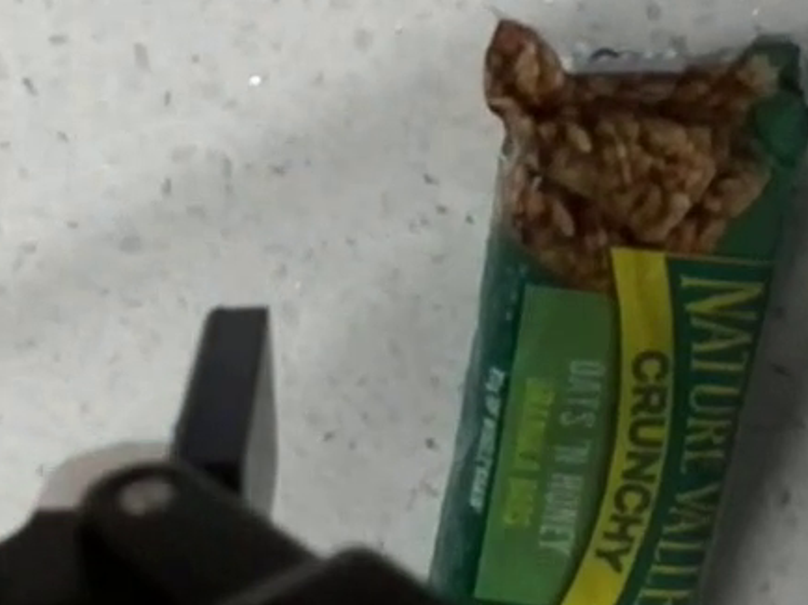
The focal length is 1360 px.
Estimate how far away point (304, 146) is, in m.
0.210
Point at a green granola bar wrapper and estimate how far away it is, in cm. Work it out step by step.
Pixel: (656, 147)
Opposite edges: (477, 323), (757, 353)
Apparent size = sqrt((757 - 477)^2 + (353 - 323)^2) = 282 px
Real size ≈ 4.0 cm
Distance from the camera = focal length * real size / apparent size = 1360 * 4.0 / 282 = 19.3 cm
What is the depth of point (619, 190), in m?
0.186
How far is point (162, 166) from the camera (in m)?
0.212
